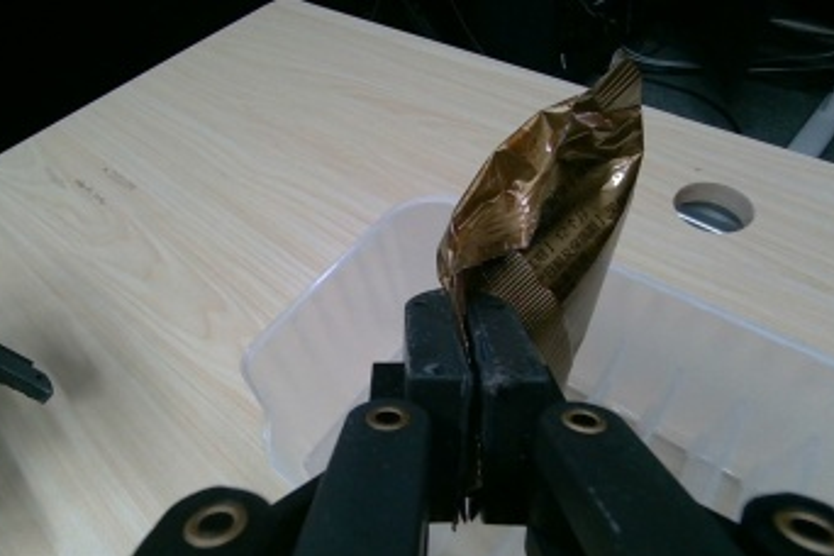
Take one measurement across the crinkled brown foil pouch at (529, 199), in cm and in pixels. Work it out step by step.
True span: about 2.9 cm
Edge pixels: (475, 181), (618, 230)
Span in pixels = sqrt((618 - 475)^2 + (230 - 181)^2) = 151 px
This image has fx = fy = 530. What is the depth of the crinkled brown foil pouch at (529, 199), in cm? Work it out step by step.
Depth = focal length * true span / span in pixels = 530 * 2.9 / 151 = 10.2 cm
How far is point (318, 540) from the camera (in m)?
0.05
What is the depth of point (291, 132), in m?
0.47
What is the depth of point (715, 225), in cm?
35.6
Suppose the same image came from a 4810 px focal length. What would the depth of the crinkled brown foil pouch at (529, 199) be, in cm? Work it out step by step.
Depth = focal length * true span / span in pixels = 4810 * 2.9 / 151 = 92.4 cm
